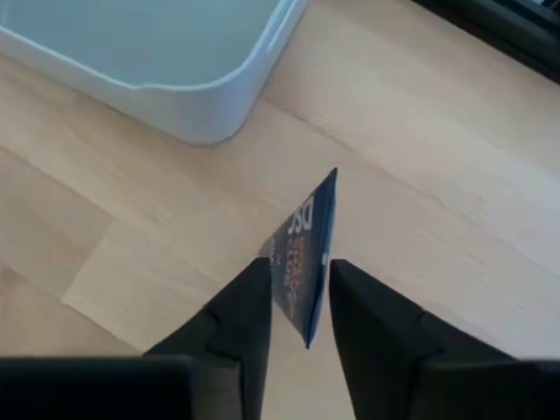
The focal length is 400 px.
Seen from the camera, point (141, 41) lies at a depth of 21.0 cm.
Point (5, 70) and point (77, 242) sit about 10.1 cm from each other.
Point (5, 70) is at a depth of 20.3 cm.
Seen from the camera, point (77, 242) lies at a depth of 19.3 cm.
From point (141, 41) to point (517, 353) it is 25.3 cm.
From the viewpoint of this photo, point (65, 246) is 19.2 cm away.
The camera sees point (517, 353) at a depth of 20.4 cm.
